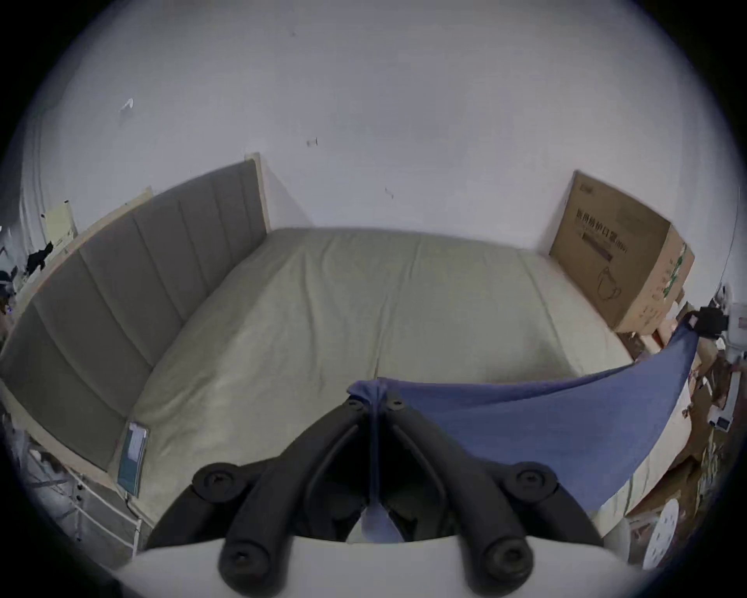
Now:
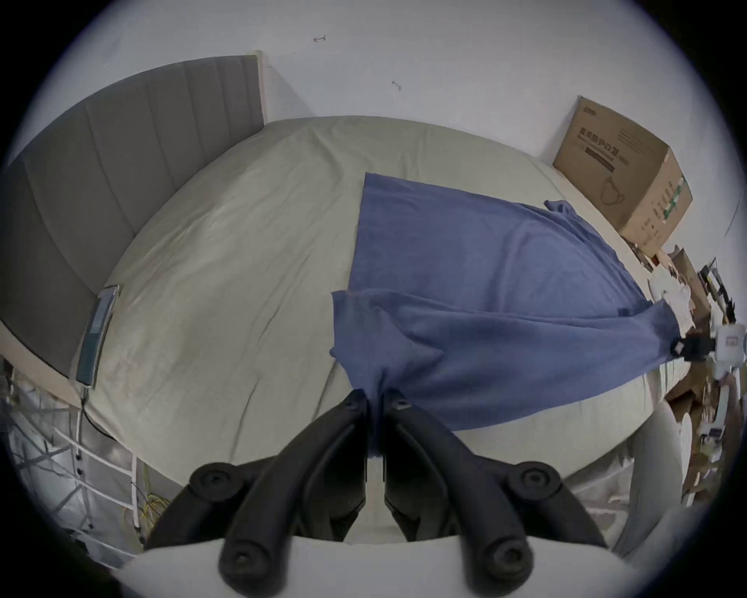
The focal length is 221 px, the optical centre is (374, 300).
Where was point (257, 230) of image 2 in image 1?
[250, 418]
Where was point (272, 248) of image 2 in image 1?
[261, 440]
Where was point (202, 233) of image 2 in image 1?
[209, 405]
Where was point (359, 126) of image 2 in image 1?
[350, 251]
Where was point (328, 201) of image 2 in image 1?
[302, 394]
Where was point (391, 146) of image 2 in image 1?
[372, 296]
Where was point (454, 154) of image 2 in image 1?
[435, 294]
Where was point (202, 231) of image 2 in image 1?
[209, 402]
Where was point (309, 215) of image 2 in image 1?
[287, 410]
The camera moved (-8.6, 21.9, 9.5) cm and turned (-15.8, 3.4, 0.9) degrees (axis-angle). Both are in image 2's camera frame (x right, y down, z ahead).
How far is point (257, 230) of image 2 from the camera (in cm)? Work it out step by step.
Same point in image 1: (250, 418)
Lens distortion: too large to triangulate
Depth by eye ≈ 26.6 cm
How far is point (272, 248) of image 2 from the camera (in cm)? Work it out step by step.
Same point in image 1: (261, 440)
Lens distortion: too large to triangulate
Depth by eye ≈ 24.8 cm
